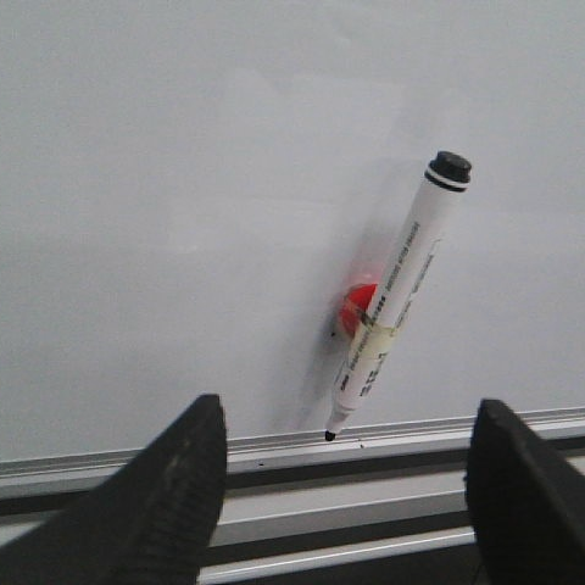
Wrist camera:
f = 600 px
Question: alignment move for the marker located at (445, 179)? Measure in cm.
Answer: 3.3 to the right, then 2.9 up

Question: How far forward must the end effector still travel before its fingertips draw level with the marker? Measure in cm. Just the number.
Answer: 10.1

